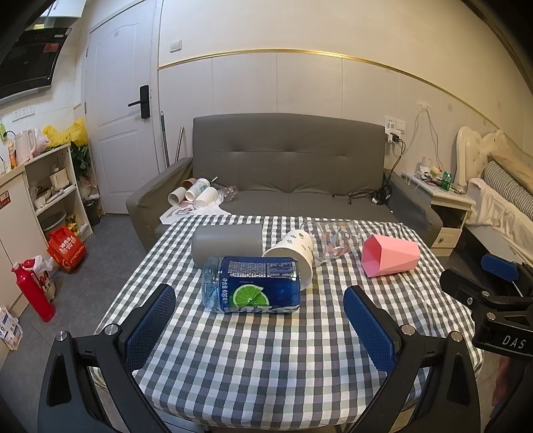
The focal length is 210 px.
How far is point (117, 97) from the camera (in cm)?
105.5
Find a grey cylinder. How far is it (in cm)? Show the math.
Position in the image: (234, 239)
Edge pixels: (191, 247), (262, 244)
Span in the image = √((262 − 191)² + (247 − 244)²) = 71 px
Physical span ≈ 10.0 cm
Distance = focal length × physical span ÷ span in the image = 210 × 10.0 ÷ 71 = 29.6 cm
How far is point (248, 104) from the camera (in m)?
1.07
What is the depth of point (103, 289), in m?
0.87
